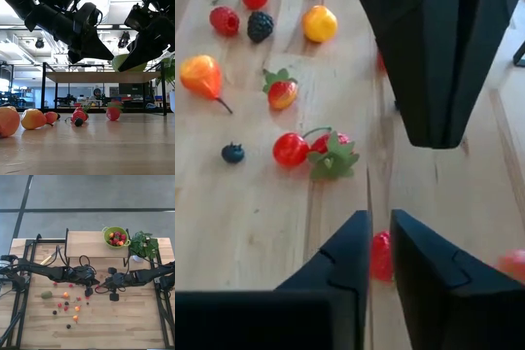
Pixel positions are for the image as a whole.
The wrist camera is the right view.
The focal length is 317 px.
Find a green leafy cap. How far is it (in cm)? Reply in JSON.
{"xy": [330, 153], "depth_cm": 21.2}
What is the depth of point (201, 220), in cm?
20.9
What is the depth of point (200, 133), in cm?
23.9
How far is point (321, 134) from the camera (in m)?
0.253
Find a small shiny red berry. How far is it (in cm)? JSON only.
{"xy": [381, 255], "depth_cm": 20.4}
